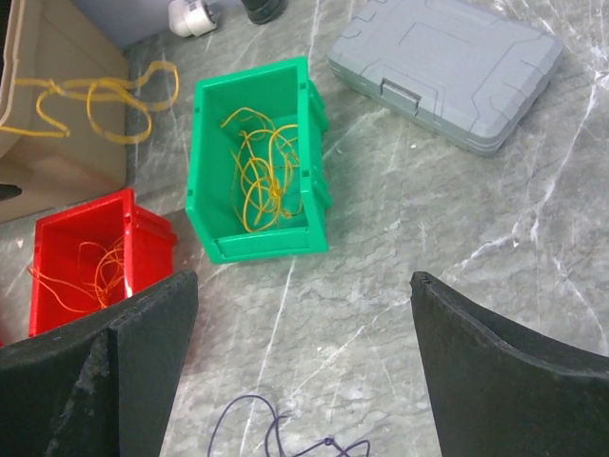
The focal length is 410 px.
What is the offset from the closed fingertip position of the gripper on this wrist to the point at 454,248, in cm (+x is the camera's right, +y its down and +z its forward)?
(13.7, 0.1, 22.2)

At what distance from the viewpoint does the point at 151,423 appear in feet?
0.36

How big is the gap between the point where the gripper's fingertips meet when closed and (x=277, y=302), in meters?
0.27

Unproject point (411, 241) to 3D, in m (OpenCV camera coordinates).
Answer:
(0.101, 0.012, 0.386)

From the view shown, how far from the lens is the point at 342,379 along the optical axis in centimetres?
37.0

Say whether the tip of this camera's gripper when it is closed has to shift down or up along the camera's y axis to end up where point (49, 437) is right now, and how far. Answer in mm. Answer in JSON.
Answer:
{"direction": "down", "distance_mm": 17}

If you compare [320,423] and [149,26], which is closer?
[320,423]

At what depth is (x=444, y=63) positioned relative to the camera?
0.38 metres

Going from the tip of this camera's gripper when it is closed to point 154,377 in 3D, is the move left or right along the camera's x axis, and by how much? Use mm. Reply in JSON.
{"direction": "left", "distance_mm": 39}

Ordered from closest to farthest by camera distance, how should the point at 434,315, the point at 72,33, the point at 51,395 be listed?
the point at 51,395, the point at 434,315, the point at 72,33

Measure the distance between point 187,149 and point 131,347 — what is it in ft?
1.43

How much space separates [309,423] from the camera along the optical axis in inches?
14.50

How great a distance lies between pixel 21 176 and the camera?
0.42 metres

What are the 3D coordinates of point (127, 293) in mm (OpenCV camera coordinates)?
(-160, 59, 376)

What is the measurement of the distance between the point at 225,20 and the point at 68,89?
0.735 ft

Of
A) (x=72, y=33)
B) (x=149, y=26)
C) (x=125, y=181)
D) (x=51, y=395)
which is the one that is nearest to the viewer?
(x=51, y=395)

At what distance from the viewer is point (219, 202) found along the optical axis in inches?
16.34

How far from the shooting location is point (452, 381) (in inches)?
3.98

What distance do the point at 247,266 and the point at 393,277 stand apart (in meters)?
0.15

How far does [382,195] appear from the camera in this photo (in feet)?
1.34

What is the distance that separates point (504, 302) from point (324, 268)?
165 millimetres

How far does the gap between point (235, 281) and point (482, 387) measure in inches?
14.49

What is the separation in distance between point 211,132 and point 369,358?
0.872 ft

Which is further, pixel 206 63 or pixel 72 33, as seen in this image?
pixel 206 63

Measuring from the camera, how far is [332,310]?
391 mm

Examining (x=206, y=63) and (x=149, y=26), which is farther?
(x=149, y=26)

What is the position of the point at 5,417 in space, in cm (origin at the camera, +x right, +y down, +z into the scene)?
(-4.3, 2.7, 6.0)
